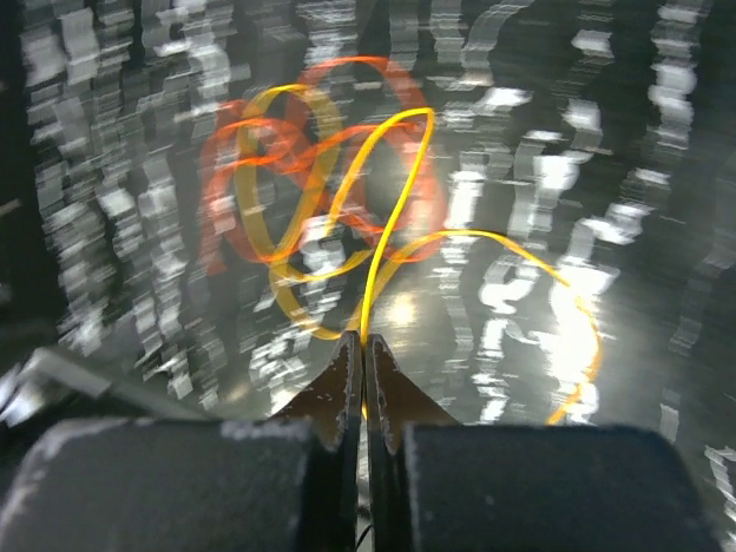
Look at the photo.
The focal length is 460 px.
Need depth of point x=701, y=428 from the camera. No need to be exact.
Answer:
25cm
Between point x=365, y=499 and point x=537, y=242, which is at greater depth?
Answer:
point x=537, y=242
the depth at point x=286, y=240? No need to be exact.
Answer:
34cm
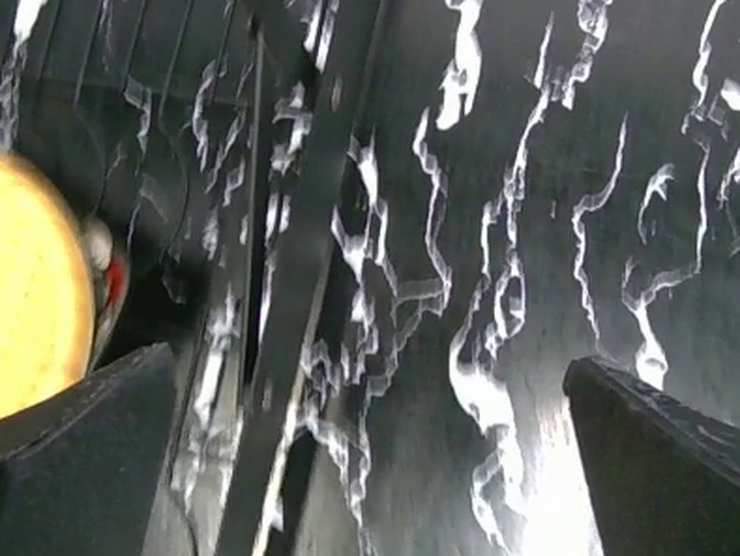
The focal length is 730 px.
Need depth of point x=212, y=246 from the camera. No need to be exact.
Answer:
28cm
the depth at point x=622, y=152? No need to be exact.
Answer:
27cm
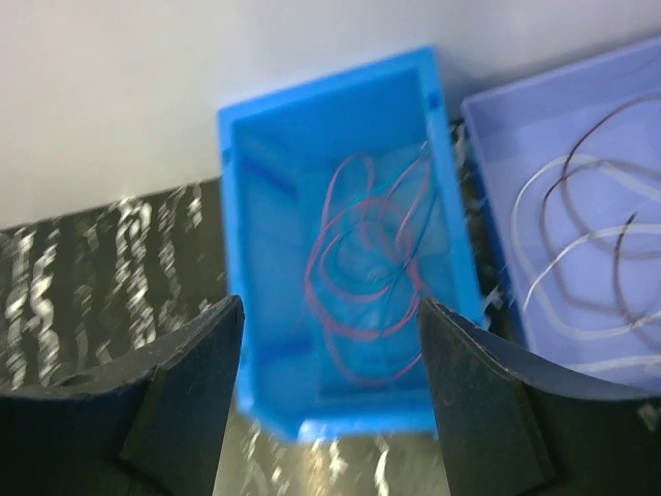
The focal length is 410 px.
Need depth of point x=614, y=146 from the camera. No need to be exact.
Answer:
30cm
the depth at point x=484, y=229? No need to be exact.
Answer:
32cm
